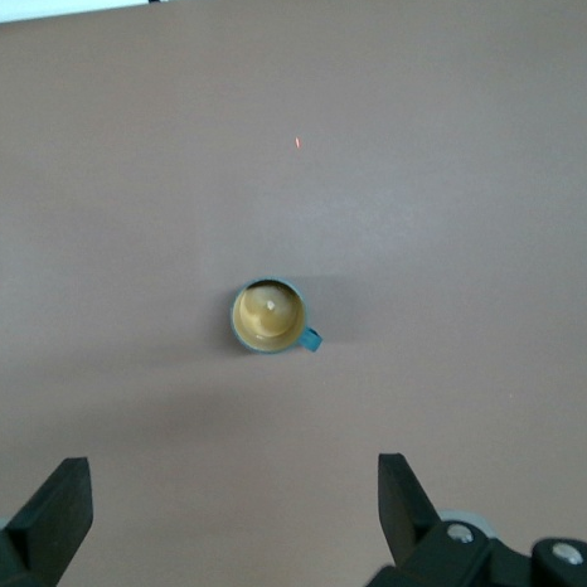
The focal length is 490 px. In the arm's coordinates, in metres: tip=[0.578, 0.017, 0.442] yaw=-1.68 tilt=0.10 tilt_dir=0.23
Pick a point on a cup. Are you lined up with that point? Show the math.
Cup: pixel (268, 309)
Where the gripper would land: (267, 327)
Gap right in the picture ≈ 0.002 m
Gap up in the picture ≈ 0.022 m
Picture right, in the arm's axes = (cos(yaw), sin(yaw)) = (cos(-1.68), sin(-1.68)) = (-0.109, -0.994)
Picture up, in the arm's axes = (-sin(yaw), cos(yaw)) = (0.994, -0.109)
Move = gap right · picture right + gap up · picture up = 0.002 · (-0.109, -0.994) + 0.022 · (0.994, -0.109) = (0.022, -0.004) m
New position = tip + move = (0.578, 0.017) + (0.022, -0.004) = (0.600, 0.013) m
Length of the move = √(0.022² + (-0.004)²) = 0.022 m
Lined up (within 0.02 m)? 0.022 ≥ 0.02, so no
